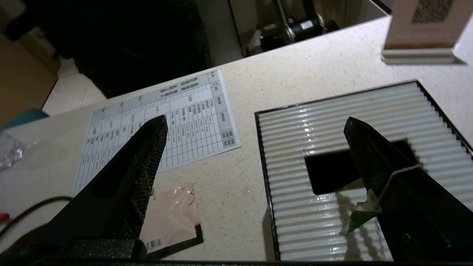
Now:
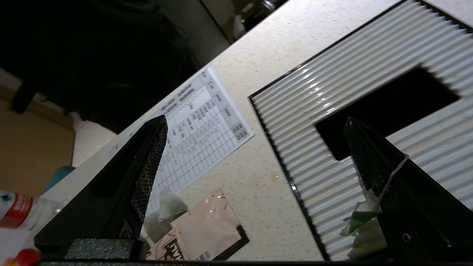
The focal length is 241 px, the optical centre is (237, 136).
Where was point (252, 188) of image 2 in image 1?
[222, 194]
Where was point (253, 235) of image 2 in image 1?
[209, 238]
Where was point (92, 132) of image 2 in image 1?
[76, 86]
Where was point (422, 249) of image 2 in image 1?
on the gripper
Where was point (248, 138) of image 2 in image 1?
[233, 147]
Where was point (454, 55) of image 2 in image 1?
[433, 142]
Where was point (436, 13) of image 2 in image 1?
[429, 101]
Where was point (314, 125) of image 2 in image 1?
[304, 157]
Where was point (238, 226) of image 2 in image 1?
[197, 225]
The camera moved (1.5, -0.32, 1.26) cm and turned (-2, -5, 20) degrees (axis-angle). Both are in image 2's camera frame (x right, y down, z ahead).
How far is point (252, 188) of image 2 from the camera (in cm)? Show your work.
Same point in image 1: (222, 194)
Lens distortion: small
With the camera's turn undone = (222, 194) rotated by (2, 5, -20) degrees = (262, 183)
Shift in x = 262 - 252 = 10 px
Pixels from centre = 262 - 237 = 25 px
Depth = (focal length * move right - pixels from centre * move ahead) / shift = (241 * 1.5 - 25 * 1.26) / 10 = (361.5 - 31.5) / 10 = 330 / 10 = 33.0 cm
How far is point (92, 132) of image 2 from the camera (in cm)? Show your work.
Same point in image 1: (76, 86)
Lens distortion: small
With the camera's turn undone = (76, 86) rotated by (2, 5, -20) degrees = (96, 132)
Shift in x = 96 - 92 = 4 px, too small to triangulate
Depth ≈ 178.9 cm
